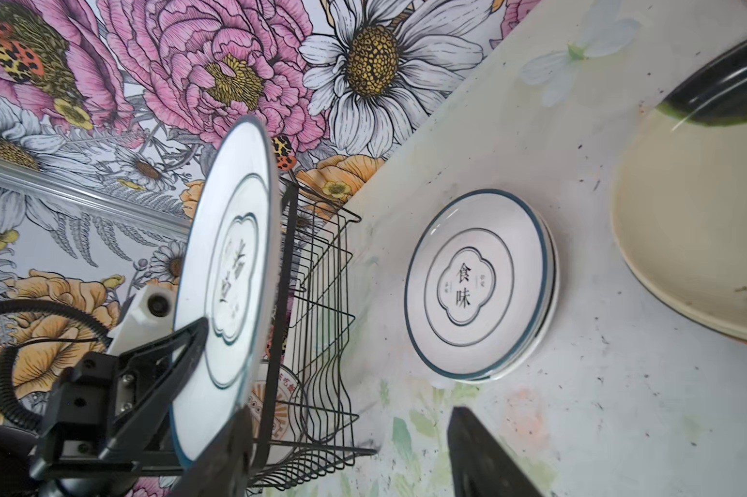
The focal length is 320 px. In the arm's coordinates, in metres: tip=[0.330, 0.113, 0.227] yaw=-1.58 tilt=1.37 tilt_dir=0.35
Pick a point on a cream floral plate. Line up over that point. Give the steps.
Cream floral plate: at (719, 192)
Going straight down, the gripper lands at: (688, 472)
Offset right in the image ~ 0.088 m
Offset up in the image ~ 0.114 m
Image right, in the arm's axes = (cos(yaw), sin(yaw)) = (cos(-1.58), sin(-1.58)) = (-0.009, -1.000)
Image up, in the arm's axes = (-sin(yaw), cos(yaw)) = (1.000, -0.009)
Move = offset right * image right + offset up * image up = 0.088 * (-0.009, -1.000) + 0.114 * (1.000, -0.009) = (0.113, -0.089) m
Target = tip + move = (0.330, 0.113) + (0.113, -0.089) = (0.443, 0.024) m
Length of the move = sqrt(0.113**2 + (-0.089)**2) = 0.144 m
Lined up to begin with (within 0.02 m)? 0.144 >= 0.02, so no
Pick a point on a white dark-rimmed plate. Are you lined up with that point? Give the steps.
White dark-rimmed plate: at (480, 268)
Going straight down, the gripper lands at: (688, 472)
Offset right in the image ~ -0.075 m
Offset up in the image ~ 0.166 m
Image right, in the arm's axes = (cos(yaw), sin(yaw)) = (cos(-1.58), sin(-1.58)) = (-0.009, -1.000)
Image up, in the arm's axes = (-sin(yaw), cos(yaw)) = (1.000, -0.009)
Move = offset right * image right + offset up * image up = -0.075 * (-0.009, -1.000) + 0.166 * (1.000, -0.009) = (0.167, 0.074) m
Target = tip + move = (0.330, 0.113) + (0.167, 0.074) = (0.497, 0.187) m
Length of the move = sqrt(0.167**2 + 0.074**2) = 0.183 m
Lined up (within 0.02 m)? 0.183 >= 0.02, so no
